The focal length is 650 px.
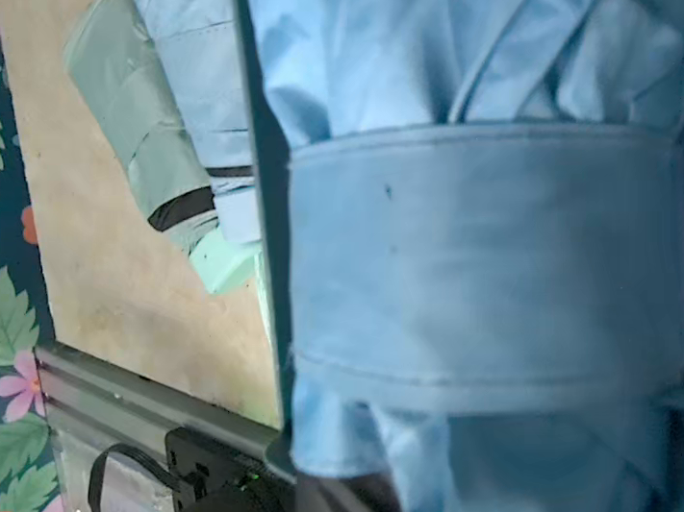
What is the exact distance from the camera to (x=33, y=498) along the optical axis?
2.212 feet

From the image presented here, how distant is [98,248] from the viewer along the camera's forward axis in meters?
0.525

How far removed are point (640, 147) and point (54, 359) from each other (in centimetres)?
61.6

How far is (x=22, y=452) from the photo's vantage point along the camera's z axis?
0.662 metres

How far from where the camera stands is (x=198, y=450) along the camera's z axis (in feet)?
1.487

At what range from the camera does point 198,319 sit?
44.4 centimetres

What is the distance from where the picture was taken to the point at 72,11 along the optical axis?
1.588 ft

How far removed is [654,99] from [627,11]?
0.034 feet

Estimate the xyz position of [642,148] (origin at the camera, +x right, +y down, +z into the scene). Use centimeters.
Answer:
(3.5, -1.2, 6.9)

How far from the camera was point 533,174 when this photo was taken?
0.067 m

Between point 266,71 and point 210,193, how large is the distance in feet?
0.873

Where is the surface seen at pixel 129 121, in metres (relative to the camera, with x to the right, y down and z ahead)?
(-0.107, -0.068, 0.376)

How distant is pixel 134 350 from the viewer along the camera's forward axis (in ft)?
1.702

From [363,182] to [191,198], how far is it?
290 mm

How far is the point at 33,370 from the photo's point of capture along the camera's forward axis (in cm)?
65.6

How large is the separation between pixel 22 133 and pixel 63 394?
20.6cm

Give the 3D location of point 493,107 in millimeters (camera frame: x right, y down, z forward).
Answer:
(17, -15, 68)
